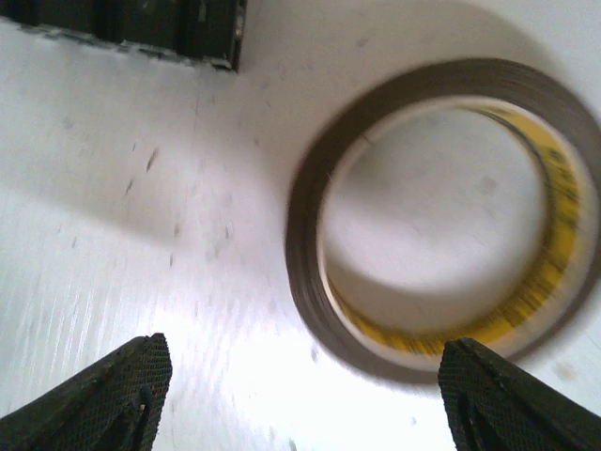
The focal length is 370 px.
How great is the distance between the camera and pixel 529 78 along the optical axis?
0.317 ft

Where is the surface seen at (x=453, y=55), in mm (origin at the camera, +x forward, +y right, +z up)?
(112, 45, 53)

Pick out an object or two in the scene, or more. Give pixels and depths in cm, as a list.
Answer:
- brown tape roll (310, 236): 12.0 cm

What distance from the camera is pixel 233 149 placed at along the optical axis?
11.6 cm

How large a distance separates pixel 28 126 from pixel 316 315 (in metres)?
0.109

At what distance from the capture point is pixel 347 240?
0.411 ft

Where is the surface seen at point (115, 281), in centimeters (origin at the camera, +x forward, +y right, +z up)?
(12.6, -6.6, -1.8)

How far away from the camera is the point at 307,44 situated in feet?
0.359

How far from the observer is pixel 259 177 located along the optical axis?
4.68 inches

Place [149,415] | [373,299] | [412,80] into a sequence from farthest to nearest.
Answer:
1. [373,299]
2. [412,80]
3. [149,415]

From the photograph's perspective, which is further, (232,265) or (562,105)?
(232,265)

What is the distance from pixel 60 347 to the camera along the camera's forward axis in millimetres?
131

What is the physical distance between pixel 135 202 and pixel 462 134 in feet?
0.356

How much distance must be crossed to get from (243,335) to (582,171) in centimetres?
12.3

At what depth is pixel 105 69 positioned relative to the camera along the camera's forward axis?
109mm

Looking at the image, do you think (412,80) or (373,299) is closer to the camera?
(412,80)

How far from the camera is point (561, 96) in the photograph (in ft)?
0.327

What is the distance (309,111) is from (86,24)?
6.2 centimetres
